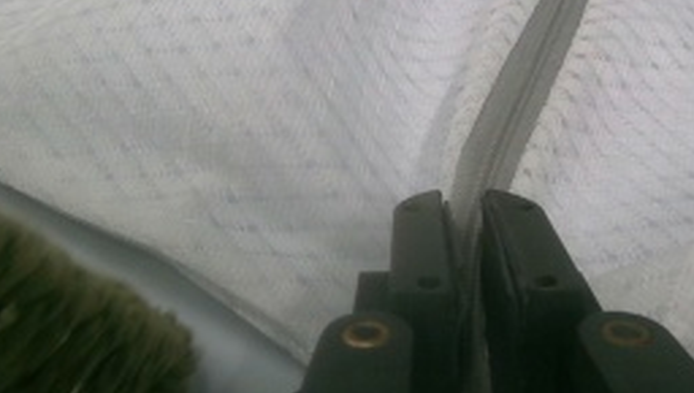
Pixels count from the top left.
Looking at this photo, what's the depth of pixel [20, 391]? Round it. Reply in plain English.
In camera coordinates, pixel [20, 391] has a depth of 7 cm.
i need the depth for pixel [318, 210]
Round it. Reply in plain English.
The picture puts pixel [318, 210] at a depth of 11 cm.
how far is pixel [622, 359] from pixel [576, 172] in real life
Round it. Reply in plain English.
The straight-line distance between pixel [576, 172] and pixel [622, 359] is 7 cm.
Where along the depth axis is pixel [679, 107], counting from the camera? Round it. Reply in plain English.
The camera is separated from pixel [679, 107] by 13 cm.
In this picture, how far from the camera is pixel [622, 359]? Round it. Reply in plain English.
Pixel [622, 359] has a depth from the camera of 6 cm.
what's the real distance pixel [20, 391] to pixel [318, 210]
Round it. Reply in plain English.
Measured point to point, pixel [20, 391] and pixel [318, 210] are 6 cm apart.
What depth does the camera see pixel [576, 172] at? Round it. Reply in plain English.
In camera coordinates, pixel [576, 172] has a depth of 12 cm.
